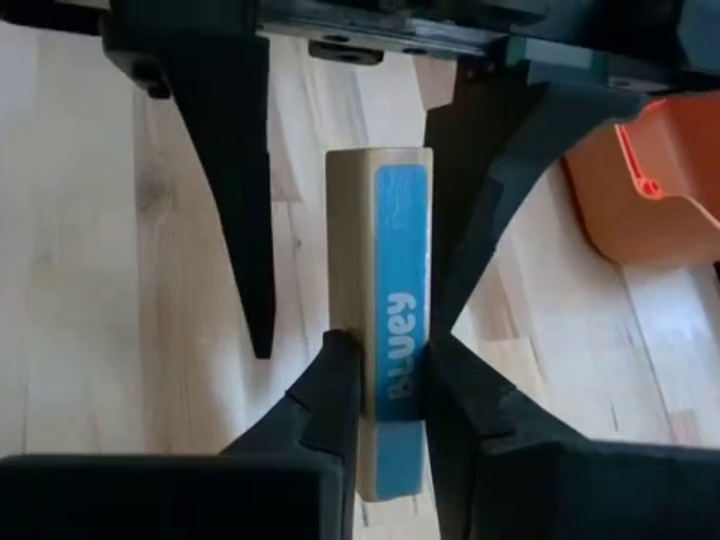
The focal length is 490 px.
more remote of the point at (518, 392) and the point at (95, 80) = point at (95, 80)
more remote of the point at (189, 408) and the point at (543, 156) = point at (189, 408)
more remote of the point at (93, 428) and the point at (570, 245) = point at (570, 245)
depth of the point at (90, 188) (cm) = 22
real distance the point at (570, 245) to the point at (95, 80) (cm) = 30
